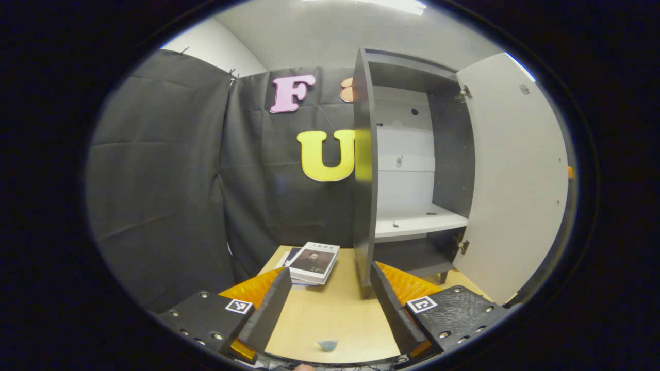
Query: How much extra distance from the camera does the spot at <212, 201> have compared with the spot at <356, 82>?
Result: around 11 inches
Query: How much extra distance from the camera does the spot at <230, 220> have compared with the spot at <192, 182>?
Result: around 8 inches
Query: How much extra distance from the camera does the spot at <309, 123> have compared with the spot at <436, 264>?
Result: around 17 inches
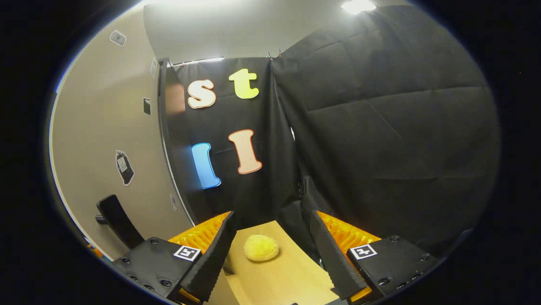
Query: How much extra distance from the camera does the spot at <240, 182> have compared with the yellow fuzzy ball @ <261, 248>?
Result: around 17 inches
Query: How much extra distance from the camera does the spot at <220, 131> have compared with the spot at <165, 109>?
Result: around 25 inches
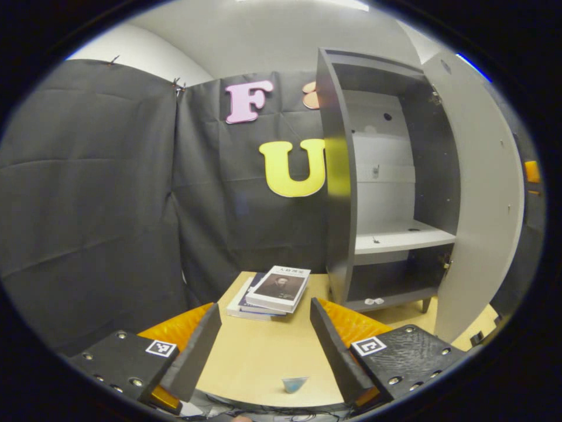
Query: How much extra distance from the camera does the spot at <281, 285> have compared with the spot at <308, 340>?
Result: around 7 inches
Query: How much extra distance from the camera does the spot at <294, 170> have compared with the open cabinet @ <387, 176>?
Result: around 10 inches
